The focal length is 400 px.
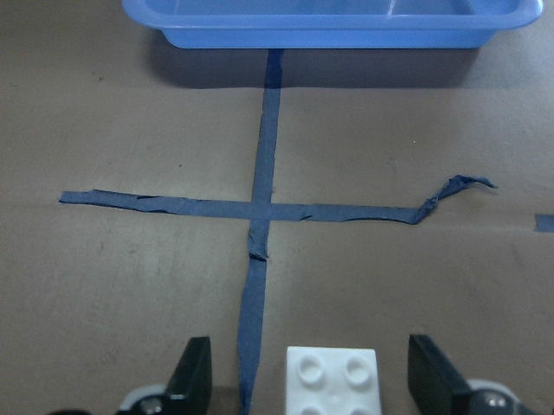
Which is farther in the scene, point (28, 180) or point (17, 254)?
point (28, 180)

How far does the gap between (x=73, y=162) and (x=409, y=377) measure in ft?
0.643

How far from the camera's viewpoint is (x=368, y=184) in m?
0.211

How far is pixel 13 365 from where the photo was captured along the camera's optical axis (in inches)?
6.32

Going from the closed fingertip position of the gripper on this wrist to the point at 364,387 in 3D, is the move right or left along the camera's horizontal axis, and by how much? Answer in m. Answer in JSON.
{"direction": "right", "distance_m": 0.018}

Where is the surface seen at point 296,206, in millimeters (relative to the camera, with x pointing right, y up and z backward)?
(9, 1, -203)

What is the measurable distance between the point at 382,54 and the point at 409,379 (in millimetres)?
206

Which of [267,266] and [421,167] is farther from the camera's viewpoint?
[421,167]

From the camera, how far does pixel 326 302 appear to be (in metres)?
0.175

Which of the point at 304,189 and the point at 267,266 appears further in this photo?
the point at 304,189

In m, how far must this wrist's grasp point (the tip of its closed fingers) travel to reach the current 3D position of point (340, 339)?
0.015

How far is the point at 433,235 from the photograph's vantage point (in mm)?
194

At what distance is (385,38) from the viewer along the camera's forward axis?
10.03 inches

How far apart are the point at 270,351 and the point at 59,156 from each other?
15.7 cm

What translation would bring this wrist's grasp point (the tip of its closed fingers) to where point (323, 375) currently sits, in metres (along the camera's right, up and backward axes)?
(0.004, -0.001, 0.020)

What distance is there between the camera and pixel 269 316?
6.77 inches

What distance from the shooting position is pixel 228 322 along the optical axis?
17.0cm

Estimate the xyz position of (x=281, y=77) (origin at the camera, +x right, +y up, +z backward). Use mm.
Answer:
(2, 83, -257)

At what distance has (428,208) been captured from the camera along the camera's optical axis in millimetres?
202

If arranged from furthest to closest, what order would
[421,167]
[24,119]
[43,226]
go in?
[24,119] > [421,167] > [43,226]

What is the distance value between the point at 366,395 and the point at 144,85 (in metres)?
0.216

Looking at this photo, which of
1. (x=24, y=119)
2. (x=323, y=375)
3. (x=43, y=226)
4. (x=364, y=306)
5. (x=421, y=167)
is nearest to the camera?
(x=323, y=375)

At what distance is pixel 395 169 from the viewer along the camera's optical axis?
8.50 inches

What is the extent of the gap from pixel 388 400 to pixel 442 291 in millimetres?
53

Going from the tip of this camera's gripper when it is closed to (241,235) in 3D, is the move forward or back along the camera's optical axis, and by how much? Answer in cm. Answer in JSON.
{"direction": "forward", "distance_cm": 3.4}

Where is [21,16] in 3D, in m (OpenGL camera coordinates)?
(-0.192, 0.143, -0.298)

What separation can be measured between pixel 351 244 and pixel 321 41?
14.2cm
